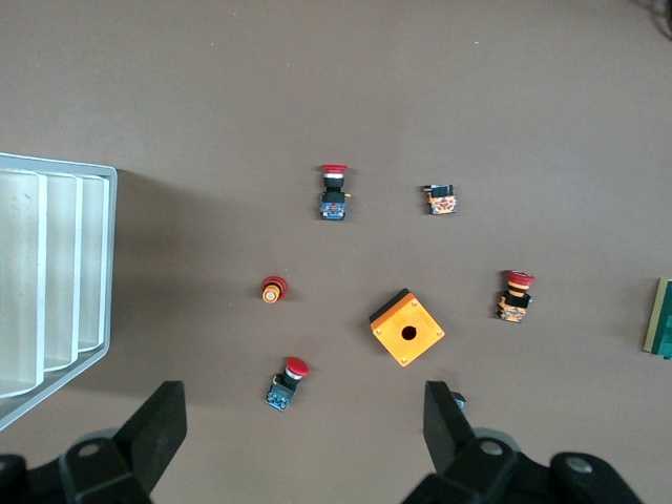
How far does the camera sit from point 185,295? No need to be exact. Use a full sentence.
Measured from the camera, point 185,295 is 62 centimetres away.
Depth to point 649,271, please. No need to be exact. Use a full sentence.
Along the camera's viewing axis, point 649,271 is 64 centimetres out.
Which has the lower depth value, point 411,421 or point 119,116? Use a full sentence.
Measured from the camera, the closer of point 411,421 and point 119,116 is point 119,116.
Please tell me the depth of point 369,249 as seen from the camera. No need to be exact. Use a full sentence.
Relative to the camera, point 369,249 sits at a depth of 62 centimetres.
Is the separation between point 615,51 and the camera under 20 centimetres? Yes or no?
No
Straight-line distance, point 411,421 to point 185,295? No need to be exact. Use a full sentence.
Point 411,421 and point 185,295 sit about 42 centimetres from each other.
